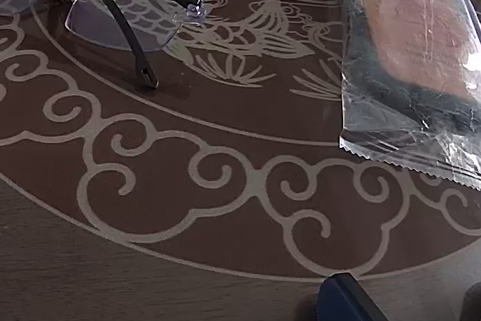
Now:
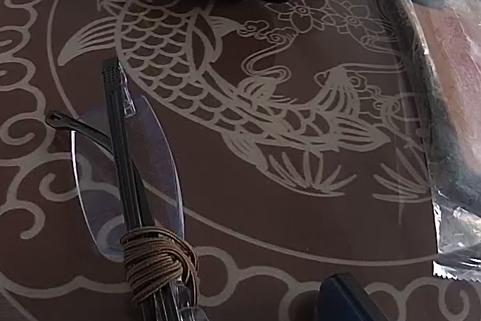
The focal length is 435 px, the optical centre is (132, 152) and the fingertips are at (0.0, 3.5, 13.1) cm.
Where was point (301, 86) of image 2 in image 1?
[235, 10]
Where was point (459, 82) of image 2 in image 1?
[385, 8]
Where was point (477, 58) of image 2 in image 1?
out of view
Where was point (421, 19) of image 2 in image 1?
out of view
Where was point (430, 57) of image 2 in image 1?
out of view
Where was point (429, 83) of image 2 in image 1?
[351, 6]
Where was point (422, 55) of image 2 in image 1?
out of view
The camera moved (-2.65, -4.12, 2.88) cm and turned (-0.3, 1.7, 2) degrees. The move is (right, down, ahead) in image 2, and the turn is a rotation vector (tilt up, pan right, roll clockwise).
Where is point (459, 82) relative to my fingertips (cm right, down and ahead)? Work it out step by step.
Same point in image 1: (385, 8)
Lens distortion: too large to triangulate
Depth by eye ≈ 14.3 cm
Right of the camera ≈ 13.8 cm
Down from the camera ≈ -3.0 cm
Offset = (right, down, depth) − fingertips = (13.8, -3.0, 14.3) − (0.0, 3.5, 13.1) = (13.8, -6.5, 1.2) cm
Is that point where the fingertips would close? no
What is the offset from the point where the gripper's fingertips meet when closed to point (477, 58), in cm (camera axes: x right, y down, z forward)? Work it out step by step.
Same point in image 1: out of view, so can't triangulate
Depth by eye ≈ 15.2 cm
Right of the camera ≈ 16.2 cm
Down from the camera ≈ -4.4 cm
Offset = (right, down, depth) − fingertips = (16.2, -4.4, 15.2) − (0.0, 3.5, 13.1) = (16.2, -7.9, 2.1) cm
Is that point where the fingertips would close? no
